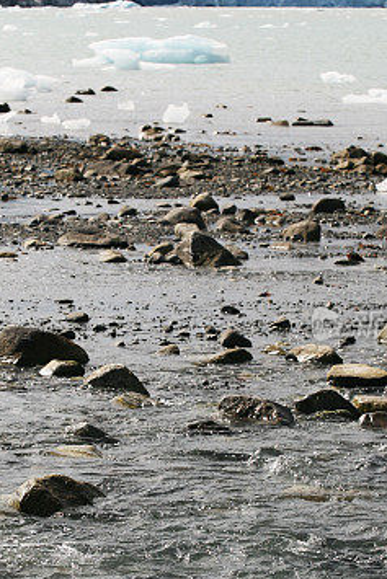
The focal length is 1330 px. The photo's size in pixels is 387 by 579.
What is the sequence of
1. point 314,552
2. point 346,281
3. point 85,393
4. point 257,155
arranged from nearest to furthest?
point 314,552 < point 85,393 < point 346,281 < point 257,155

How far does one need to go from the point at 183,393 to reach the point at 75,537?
8.21 ft

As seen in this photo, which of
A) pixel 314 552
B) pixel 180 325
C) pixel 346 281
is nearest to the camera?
pixel 314 552

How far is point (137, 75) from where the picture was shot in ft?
118

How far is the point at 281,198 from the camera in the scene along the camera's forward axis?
16.6 m

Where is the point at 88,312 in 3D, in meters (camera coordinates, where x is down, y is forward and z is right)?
(0.18, 10.40, -0.82)

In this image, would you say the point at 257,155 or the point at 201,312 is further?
the point at 257,155

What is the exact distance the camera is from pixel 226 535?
563cm

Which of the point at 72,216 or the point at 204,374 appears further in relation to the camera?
the point at 72,216

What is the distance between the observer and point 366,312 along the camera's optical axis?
34.6 ft

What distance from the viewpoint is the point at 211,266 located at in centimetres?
1248

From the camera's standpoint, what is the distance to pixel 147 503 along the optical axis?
19.7 feet

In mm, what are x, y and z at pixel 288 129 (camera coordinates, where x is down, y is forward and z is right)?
(-2883, 24105, 1702)

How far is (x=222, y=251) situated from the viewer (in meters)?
12.6

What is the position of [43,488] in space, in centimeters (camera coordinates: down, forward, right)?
(88, 585, -67)

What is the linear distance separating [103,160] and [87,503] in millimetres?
13638

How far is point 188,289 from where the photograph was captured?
11.4 metres

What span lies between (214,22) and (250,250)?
5694cm

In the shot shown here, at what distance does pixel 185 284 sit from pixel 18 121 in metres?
14.0

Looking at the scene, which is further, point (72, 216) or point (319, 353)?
point (72, 216)

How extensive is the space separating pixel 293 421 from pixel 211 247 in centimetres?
533

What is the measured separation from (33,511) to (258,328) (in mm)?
4277

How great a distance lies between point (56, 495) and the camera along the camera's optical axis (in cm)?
587
